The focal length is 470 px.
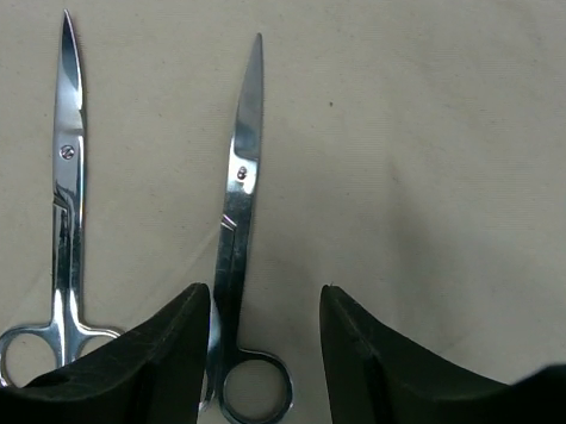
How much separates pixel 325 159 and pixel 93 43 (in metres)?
0.096

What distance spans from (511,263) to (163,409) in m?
0.136

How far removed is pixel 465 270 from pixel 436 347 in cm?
3.0

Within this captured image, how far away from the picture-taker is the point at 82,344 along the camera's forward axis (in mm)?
168

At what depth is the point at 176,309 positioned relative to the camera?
0.385 feet

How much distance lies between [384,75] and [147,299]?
0.391ft

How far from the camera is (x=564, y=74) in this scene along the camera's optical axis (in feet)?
0.572

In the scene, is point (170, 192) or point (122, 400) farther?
point (170, 192)

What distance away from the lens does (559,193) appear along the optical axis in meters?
0.172

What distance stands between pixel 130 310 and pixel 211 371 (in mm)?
37

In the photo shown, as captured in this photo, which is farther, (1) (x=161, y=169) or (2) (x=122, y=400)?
(1) (x=161, y=169)

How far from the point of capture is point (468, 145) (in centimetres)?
17.3

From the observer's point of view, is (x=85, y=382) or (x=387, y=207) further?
(x=387, y=207)

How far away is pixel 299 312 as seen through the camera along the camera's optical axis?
0.170 meters

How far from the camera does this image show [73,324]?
0.551ft

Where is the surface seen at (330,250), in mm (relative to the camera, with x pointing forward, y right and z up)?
(171, 17, -14)

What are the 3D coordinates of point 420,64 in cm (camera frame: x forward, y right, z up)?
(17.4, 5.0, 5.4)

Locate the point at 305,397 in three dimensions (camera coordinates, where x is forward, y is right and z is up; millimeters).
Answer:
(169, 8, -68)

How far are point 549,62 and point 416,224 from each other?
0.077 m

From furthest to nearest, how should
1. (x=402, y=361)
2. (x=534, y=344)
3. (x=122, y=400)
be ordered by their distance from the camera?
(x=534, y=344)
(x=402, y=361)
(x=122, y=400)

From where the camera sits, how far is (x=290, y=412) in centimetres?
16.9

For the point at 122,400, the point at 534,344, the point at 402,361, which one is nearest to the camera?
the point at 122,400

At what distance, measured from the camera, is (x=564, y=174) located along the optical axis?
17.3 cm
